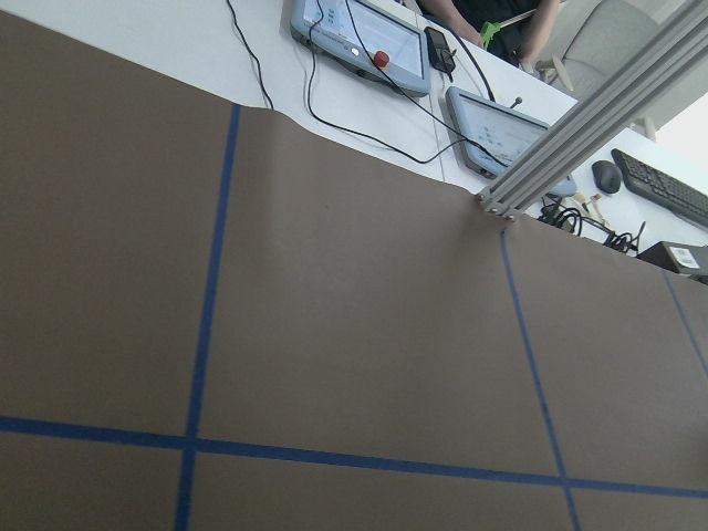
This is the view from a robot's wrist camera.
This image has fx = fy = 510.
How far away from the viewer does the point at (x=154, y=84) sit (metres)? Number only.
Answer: 0.571
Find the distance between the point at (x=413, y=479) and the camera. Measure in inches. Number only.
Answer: 18.7
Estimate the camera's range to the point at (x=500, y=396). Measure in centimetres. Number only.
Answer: 58.2
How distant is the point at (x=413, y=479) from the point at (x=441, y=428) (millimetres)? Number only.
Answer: 65
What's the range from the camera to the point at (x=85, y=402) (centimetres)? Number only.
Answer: 37.8
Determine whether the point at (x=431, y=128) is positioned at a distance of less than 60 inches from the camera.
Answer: Yes.
